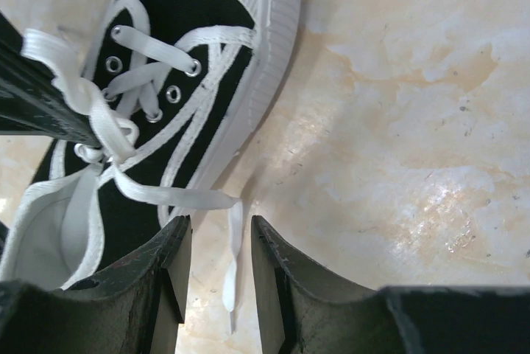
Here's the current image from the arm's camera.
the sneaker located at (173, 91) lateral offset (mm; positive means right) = -22
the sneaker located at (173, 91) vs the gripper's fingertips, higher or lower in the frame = higher
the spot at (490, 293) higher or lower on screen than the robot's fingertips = lower
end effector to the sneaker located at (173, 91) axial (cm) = 5.4
